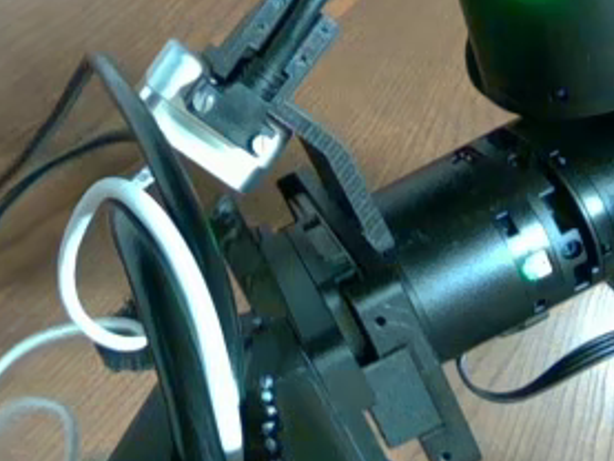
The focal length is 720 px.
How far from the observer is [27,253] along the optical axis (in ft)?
1.400

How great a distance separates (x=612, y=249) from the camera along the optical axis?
0.675 ft

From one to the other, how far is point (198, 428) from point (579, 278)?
162 mm

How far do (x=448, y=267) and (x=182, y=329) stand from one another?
0.453 feet

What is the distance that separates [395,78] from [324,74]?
0.073 m

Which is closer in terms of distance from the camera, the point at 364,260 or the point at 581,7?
the point at 581,7

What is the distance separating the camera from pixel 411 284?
20.5 cm

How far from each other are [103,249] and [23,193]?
62 mm

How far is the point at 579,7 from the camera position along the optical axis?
0.179 metres

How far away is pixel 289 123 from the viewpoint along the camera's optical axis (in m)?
0.195

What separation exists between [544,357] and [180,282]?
20.72 inches

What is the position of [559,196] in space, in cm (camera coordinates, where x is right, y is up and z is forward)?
(6.9, 1.0, 20.6)

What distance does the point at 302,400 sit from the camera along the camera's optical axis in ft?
0.288

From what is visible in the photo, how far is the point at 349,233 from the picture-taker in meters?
0.212

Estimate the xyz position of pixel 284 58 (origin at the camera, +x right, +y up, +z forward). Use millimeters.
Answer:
(-6, 46, 190)

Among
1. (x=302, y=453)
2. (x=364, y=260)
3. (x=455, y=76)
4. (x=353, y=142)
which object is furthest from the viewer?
(x=455, y=76)

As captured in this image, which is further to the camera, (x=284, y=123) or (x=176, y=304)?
(x=284, y=123)

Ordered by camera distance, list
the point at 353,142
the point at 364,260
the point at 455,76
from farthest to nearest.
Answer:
the point at 455,76 > the point at 353,142 > the point at 364,260

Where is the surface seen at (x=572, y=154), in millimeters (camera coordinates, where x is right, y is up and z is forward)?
(73, 21, 206)

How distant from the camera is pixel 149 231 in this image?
78mm

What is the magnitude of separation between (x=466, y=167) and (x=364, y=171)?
360 millimetres

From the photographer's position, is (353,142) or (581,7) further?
(353,142)

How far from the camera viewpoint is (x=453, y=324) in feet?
0.679
